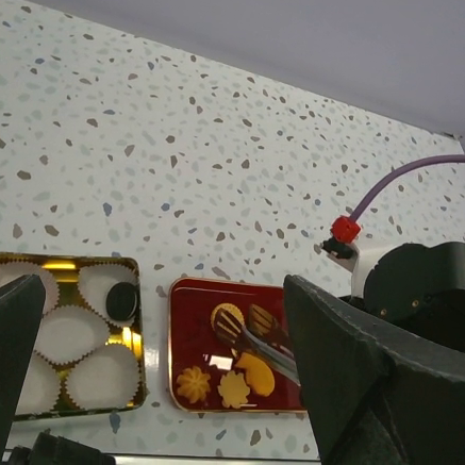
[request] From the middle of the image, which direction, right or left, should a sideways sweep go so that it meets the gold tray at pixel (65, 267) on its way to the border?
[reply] Left
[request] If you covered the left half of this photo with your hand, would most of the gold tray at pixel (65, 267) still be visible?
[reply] No
